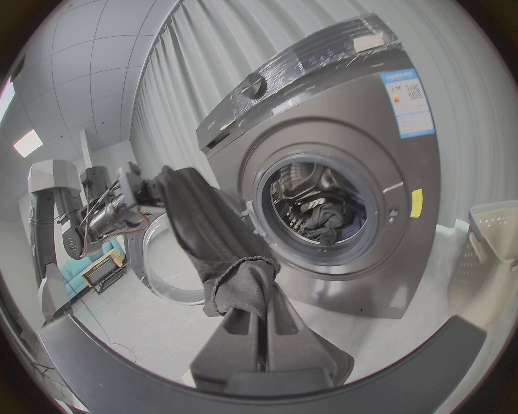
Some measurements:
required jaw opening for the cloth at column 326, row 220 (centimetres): 11.5
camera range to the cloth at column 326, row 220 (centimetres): 45.3
